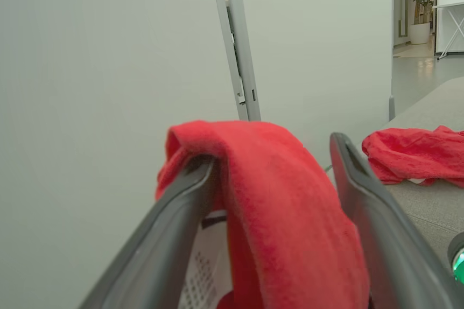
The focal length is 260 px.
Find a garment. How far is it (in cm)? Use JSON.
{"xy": [413, 154], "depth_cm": 49.0}
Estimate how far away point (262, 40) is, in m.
0.798
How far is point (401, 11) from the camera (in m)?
4.448
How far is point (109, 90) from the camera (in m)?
0.542
